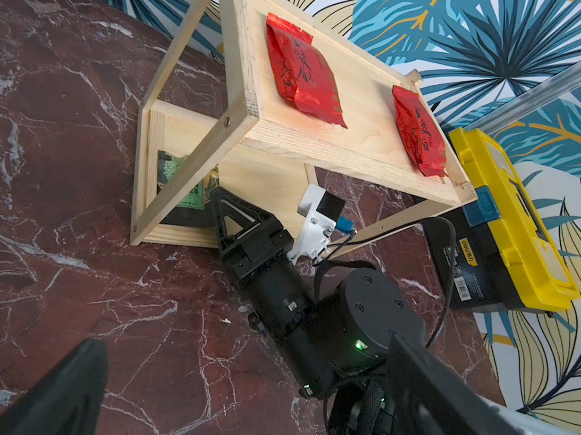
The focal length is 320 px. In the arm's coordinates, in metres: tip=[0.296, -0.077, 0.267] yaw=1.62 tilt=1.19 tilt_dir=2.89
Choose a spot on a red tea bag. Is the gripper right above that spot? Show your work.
Red tea bag: pixel (305, 82)
Where the gripper would land: (66, 390)
Offset right in the image ≈ 0.068 m
Offset up in the image ≈ 0.177 m
Image right, in the arm's axes = (cos(yaw), sin(yaw)) = (cos(1.62), sin(1.62)) = (-0.049, 0.999)
Image up, in the arm's axes = (-sin(yaw), cos(yaw)) = (-0.999, -0.049)
Move = offset right * image right + offset up * image up = 0.068 * (-0.049, 0.999) + 0.177 * (-0.999, -0.049) = (-0.180, 0.059) m
Goal = tip + move = (0.296, -0.077) + (-0.180, 0.059) = (0.116, -0.018) m
Length of the move = sqrt((-0.180)^2 + 0.059^2) = 0.189 m
Lined up (within 0.02 m)? 0.189 >= 0.02, so no
